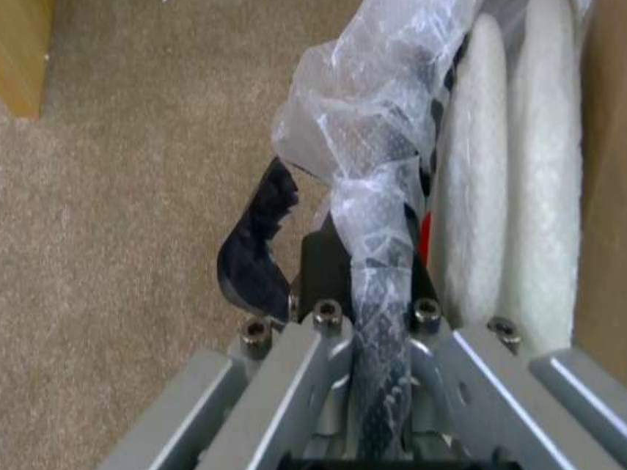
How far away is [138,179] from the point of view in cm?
44.4

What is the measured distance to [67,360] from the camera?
377 mm

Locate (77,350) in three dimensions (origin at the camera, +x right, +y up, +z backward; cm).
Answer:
(-25.2, -9.2, -38.1)

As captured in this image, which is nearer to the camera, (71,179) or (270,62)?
(71,179)

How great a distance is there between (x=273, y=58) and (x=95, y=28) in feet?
0.816

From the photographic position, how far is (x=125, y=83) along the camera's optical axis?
47.9 centimetres

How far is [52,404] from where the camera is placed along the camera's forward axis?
36.4 cm

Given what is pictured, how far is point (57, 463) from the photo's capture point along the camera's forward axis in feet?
1.155

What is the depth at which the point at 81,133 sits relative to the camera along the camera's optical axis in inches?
17.53

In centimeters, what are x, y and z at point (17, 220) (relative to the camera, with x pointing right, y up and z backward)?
(-33.4, 1.2, -40.2)

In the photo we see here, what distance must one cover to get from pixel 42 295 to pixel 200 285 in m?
0.165

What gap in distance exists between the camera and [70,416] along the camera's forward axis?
365 mm

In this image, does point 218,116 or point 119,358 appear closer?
point 119,358

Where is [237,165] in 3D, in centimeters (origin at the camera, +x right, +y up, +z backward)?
(-10.2, 7.0, -47.8)

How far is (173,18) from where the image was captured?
1.722ft

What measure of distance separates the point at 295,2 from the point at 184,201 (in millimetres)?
318

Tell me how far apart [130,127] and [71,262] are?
0.477 feet

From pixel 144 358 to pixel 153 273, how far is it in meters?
0.072

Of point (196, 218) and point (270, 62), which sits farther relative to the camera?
point (270, 62)

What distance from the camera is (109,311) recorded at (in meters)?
0.398

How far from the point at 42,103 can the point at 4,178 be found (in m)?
0.084

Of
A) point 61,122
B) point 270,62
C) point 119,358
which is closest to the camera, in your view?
point 119,358

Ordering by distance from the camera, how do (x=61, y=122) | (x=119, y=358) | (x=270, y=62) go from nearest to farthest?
(x=119, y=358), (x=61, y=122), (x=270, y=62)
